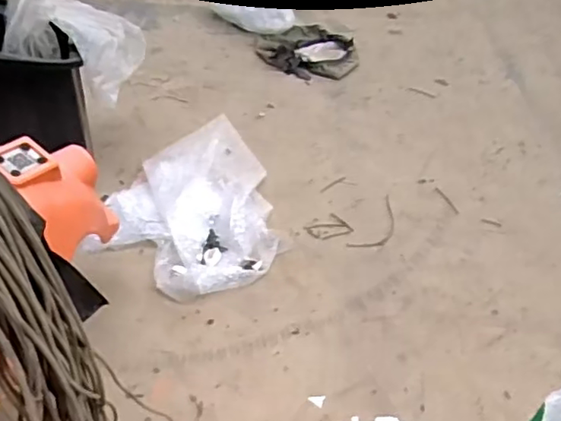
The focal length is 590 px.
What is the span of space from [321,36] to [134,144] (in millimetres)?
754

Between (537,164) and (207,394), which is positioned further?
(537,164)

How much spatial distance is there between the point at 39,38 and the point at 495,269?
93.8cm

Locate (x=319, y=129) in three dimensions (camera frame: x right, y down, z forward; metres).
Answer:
(0.095, -0.197, 1.428)

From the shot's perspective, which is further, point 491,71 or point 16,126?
point 491,71

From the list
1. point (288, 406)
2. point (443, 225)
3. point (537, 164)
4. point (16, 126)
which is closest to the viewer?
point (288, 406)

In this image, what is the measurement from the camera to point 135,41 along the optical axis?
44.61 inches

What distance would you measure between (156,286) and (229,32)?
1072 millimetres

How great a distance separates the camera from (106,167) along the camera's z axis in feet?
4.108

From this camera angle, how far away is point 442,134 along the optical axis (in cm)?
142.9

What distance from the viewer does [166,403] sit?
2.755 ft

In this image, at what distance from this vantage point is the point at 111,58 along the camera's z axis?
3.414ft

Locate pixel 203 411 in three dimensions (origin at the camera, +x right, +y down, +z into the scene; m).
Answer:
(-0.111, 0.288, 0.840)

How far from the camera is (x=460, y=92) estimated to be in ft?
5.257

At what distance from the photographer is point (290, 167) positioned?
4.289ft

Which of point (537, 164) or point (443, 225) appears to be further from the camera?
point (537, 164)

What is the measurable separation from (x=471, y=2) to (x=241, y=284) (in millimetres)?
1520

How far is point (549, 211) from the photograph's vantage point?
4.009ft

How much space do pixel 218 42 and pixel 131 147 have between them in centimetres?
57.4

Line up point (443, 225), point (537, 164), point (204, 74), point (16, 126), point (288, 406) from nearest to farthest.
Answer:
point (288, 406) < point (16, 126) < point (443, 225) < point (537, 164) < point (204, 74)

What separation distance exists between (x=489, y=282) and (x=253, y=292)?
0.442 metres

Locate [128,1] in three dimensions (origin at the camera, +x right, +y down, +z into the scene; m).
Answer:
(-0.493, -0.680, 1.902)

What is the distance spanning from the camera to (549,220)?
120.2 centimetres
